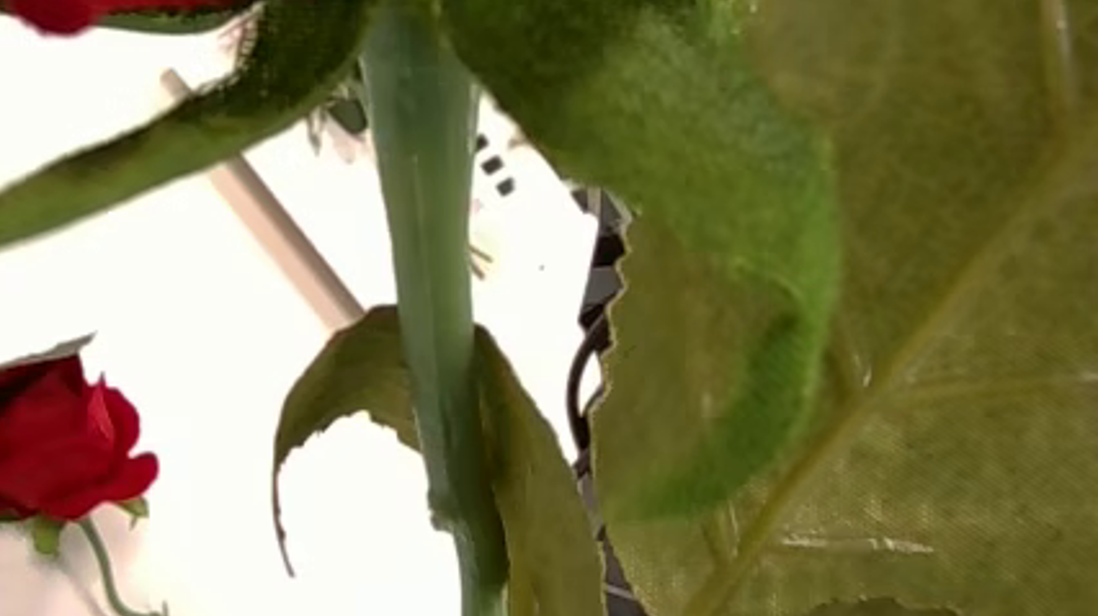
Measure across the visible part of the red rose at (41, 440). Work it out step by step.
True size: about 6.9 cm
Endpoints: (15, 368), (69, 518)
Size in pixels = sqrt((69 - 15)^2 + (518 - 368)^2) = 159 px
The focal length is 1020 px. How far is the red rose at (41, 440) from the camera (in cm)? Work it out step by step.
Distance from the camera = focal length * true size / size in pixels = 1020 * 6.9 / 159 = 44.3 cm
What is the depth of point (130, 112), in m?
0.66
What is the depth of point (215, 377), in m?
0.61
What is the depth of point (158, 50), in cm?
72.1
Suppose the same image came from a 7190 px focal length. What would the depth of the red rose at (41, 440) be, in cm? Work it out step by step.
Distance from the camera = focal length * true size / size in pixels = 7190 * 6.9 / 159 = 312.0 cm
